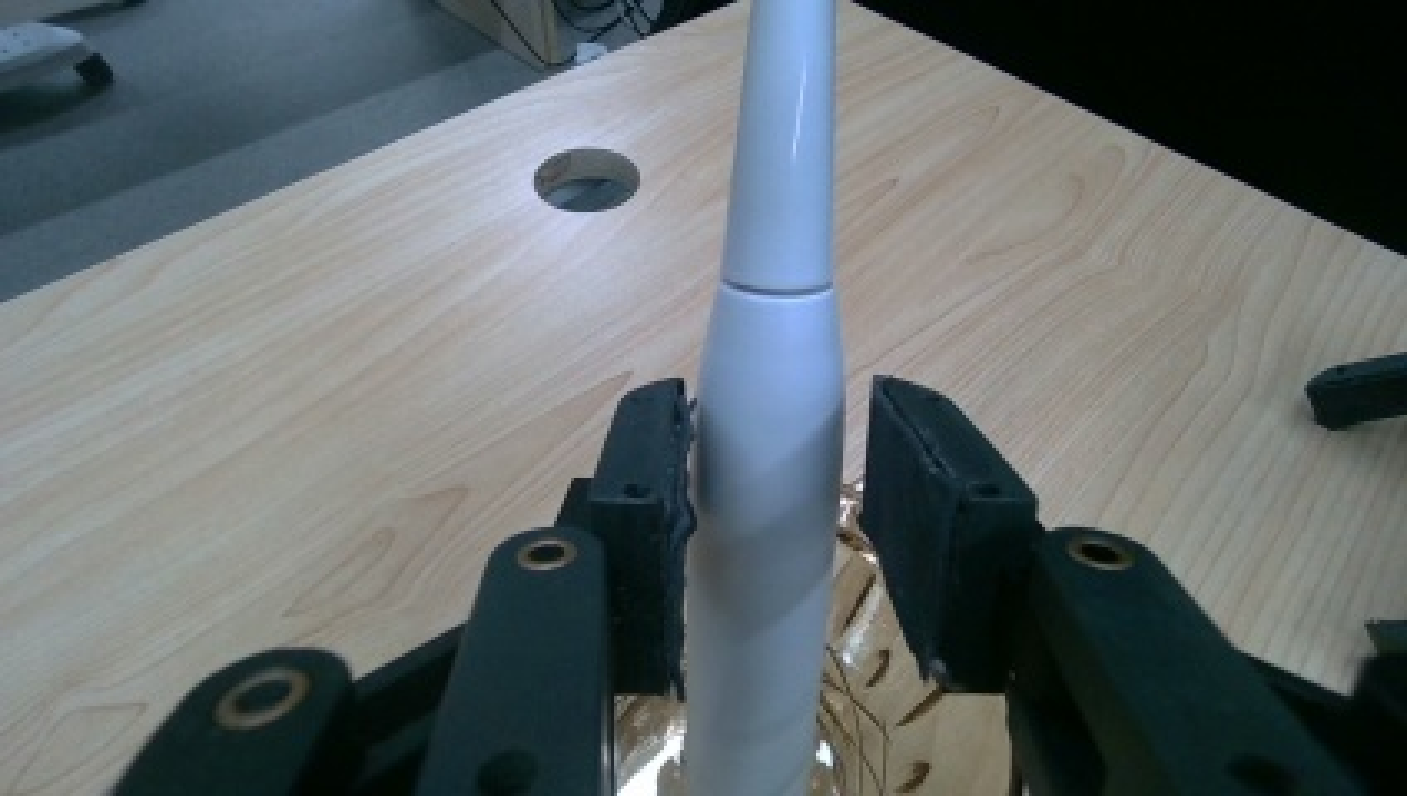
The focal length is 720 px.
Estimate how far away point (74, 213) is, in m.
1.160
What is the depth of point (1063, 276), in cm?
31.3
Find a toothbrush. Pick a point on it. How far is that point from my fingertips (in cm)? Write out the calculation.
Where the fingertips would meet: pixel (765, 446), depth: about 11.4 cm
Toothbrush: pixel (774, 369), depth: about 9.1 cm
Ahead = object depth - fingertip depth = 9.1 - 11.4 = -2.3 cm
Right of the fingertips: about -0.1 cm
Down from the fingertips: about -1.1 cm
Straight-line distance = sqrt(ahead^2 + right^2 + down^2) = sqrt((-2.3)^2 + (-0.1)^2 + (-1.1)^2) = 2.6 cm
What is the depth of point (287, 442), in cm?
24.3
